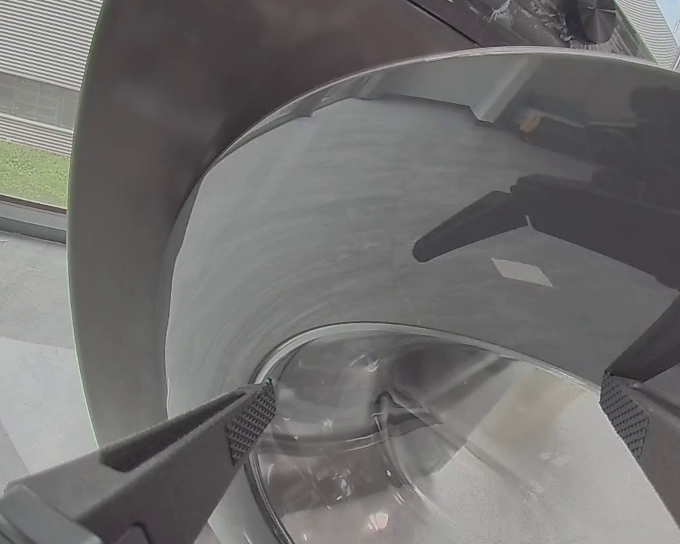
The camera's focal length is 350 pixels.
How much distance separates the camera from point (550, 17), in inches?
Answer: 6.9in.
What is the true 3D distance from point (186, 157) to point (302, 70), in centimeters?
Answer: 8.4cm.
